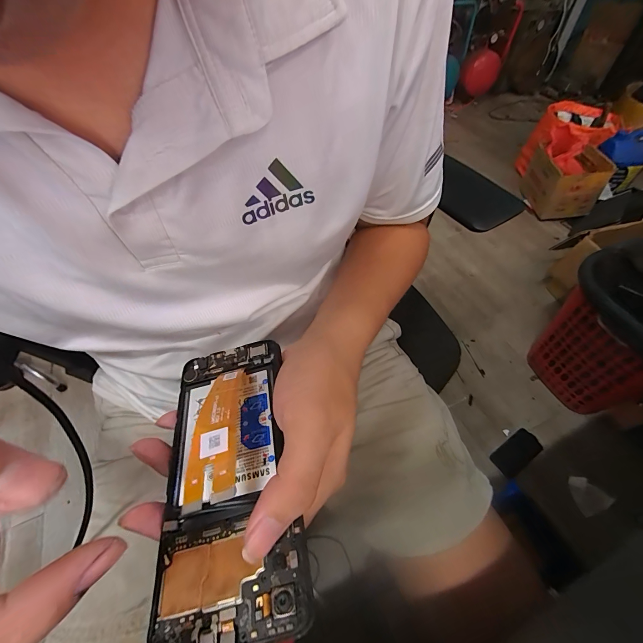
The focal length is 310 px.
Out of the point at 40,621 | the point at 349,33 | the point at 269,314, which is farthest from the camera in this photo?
the point at 269,314

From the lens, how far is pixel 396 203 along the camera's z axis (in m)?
0.302

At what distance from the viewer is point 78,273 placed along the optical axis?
0.677 feet

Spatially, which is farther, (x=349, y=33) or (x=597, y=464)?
(x=597, y=464)

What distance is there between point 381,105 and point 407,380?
311 mm

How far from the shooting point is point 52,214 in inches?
7.00

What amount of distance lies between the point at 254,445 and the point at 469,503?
0.897ft

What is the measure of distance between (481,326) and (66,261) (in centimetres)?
114.4

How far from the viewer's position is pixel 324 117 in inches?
7.53

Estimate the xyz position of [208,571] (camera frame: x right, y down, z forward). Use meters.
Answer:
(-0.053, 0.118, 0.149)

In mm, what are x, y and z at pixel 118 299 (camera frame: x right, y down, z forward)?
(-152, -17, 234)

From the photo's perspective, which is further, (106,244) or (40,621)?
(106,244)

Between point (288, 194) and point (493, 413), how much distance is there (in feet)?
2.943

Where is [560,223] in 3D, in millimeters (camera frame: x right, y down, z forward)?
(1017, -419, 1312)

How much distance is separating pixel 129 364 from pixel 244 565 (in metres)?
0.220

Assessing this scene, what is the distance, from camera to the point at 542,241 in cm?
123.2

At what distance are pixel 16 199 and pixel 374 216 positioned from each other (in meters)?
0.280

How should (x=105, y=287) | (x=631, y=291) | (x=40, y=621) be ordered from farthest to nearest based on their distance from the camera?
(x=631, y=291), (x=105, y=287), (x=40, y=621)

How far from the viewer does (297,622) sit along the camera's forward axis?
13.3cm

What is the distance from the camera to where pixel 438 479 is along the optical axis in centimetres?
33.9

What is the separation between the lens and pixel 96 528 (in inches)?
11.94

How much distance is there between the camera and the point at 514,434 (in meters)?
0.834
